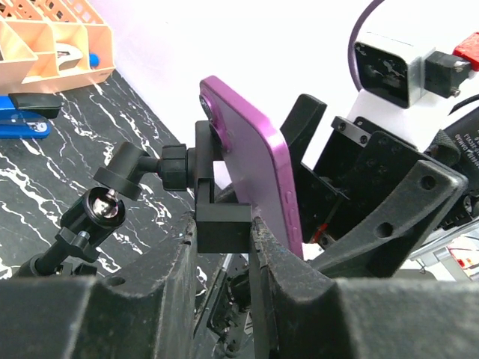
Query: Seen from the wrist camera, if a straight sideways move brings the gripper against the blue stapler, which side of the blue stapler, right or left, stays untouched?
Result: left
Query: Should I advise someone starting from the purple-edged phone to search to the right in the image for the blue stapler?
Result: no
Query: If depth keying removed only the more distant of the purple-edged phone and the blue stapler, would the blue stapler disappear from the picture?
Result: yes
